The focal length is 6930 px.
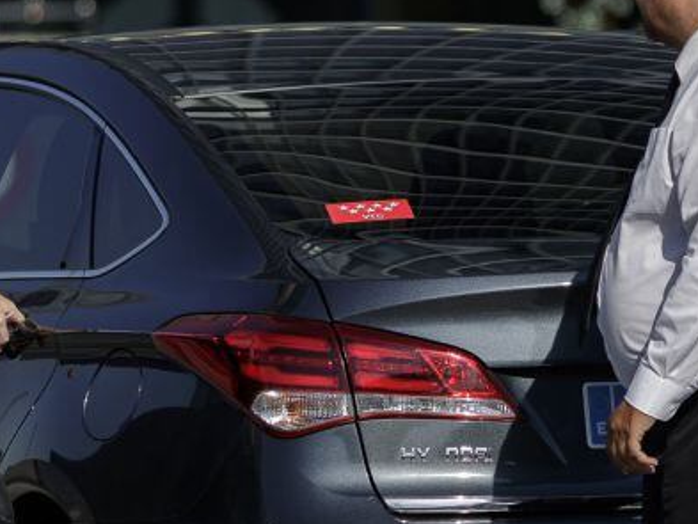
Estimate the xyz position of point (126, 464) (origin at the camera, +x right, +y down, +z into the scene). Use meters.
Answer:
(-0.38, 0.35, 11.86)

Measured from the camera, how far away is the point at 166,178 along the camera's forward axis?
40.7ft

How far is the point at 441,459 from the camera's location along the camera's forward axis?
11284 millimetres

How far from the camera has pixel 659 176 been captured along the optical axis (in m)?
11.3

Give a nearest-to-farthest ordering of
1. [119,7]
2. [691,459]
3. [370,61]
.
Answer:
[691,459]
[370,61]
[119,7]

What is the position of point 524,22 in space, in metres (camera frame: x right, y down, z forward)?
(1.13, -1.54, 44.36)

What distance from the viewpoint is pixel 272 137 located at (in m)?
12.5

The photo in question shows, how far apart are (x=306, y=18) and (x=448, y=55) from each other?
3119 centimetres

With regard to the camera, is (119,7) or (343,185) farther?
(119,7)

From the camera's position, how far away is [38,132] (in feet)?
44.1

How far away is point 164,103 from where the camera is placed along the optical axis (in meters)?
12.7

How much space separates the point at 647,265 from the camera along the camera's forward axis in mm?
11223

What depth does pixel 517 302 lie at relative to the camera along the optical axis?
450 inches

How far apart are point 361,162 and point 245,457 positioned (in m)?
1.19

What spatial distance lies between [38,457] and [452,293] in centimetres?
129

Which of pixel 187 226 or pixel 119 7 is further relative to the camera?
pixel 119 7

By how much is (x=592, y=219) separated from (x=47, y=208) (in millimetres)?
1412

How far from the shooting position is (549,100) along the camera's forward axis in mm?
13011

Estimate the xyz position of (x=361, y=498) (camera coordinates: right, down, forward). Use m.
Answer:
(0.02, 0.38, 11.21)

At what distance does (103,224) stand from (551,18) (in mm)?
31647

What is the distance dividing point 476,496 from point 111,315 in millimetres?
1168

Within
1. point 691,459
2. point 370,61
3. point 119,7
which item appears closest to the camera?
point 691,459
